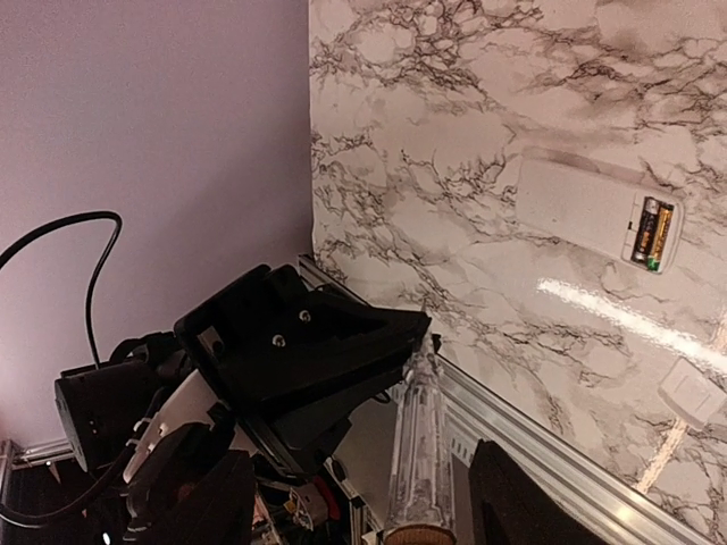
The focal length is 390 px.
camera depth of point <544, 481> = 32.8 centimetres
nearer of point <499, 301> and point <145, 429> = Point <145, 429>
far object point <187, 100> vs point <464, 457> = Point <187, 100>
